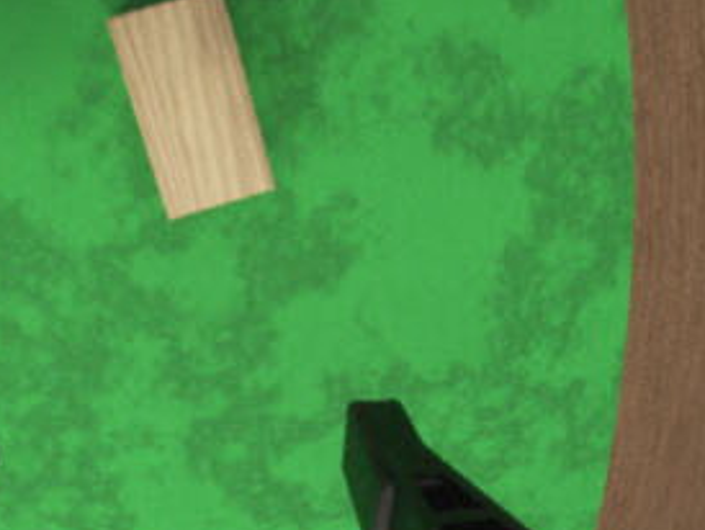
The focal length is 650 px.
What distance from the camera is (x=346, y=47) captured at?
0.242 meters

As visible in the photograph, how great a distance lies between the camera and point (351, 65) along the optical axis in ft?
0.803

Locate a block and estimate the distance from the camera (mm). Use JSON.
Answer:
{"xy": [191, 101], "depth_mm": 196}

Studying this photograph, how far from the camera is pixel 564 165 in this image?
0.290 m

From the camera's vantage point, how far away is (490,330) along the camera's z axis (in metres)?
0.306

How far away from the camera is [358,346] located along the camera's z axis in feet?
0.937

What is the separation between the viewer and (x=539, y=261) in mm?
302
